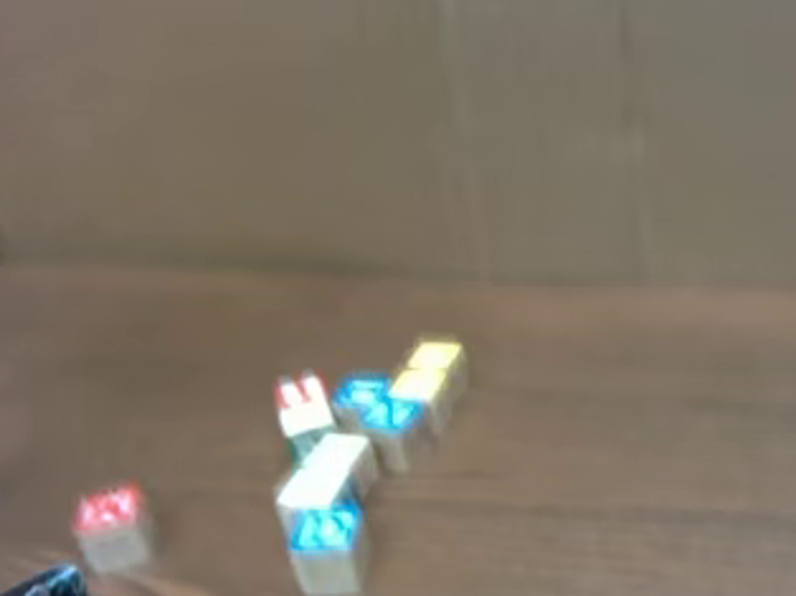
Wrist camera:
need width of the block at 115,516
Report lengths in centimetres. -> 3.5
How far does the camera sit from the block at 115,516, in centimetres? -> 43.0
